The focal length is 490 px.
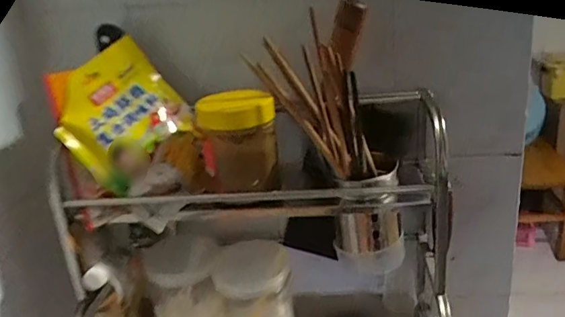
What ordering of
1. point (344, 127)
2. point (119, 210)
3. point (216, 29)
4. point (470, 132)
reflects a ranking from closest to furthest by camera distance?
point (344, 127)
point (119, 210)
point (216, 29)
point (470, 132)

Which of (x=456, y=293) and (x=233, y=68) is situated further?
(x=456, y=293)

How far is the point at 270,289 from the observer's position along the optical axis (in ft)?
1.75

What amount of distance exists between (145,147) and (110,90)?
7.2cm

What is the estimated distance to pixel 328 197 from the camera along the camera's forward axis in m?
0.49

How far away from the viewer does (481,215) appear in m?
0.69

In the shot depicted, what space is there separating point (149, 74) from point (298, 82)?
17.6cm

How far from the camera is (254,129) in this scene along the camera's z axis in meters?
0.47

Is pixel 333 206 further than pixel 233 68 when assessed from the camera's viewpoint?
No

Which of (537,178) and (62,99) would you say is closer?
(62,99)

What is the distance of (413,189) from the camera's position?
0.48m

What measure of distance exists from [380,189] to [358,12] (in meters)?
0.18

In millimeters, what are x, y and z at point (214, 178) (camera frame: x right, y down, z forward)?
(-72, 21, 517)

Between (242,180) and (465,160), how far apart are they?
27.9 centimetres

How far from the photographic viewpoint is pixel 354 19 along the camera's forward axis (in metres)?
0.50

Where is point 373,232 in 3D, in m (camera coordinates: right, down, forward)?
(0.096, 0.077, 0.515)

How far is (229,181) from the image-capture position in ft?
1.69

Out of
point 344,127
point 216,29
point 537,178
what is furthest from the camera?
point 537,178

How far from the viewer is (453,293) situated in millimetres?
730

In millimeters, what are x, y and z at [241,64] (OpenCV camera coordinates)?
(-49, -113, 591)

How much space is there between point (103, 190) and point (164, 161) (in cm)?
6.9

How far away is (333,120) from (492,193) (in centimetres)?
31.1

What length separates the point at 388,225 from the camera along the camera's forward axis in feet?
1.67
